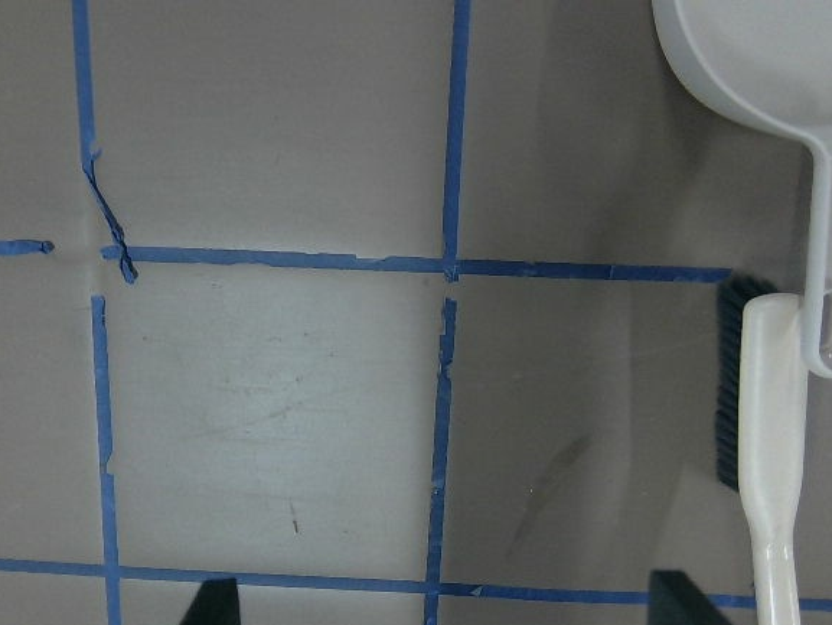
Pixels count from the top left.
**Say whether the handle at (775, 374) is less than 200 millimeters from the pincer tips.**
No

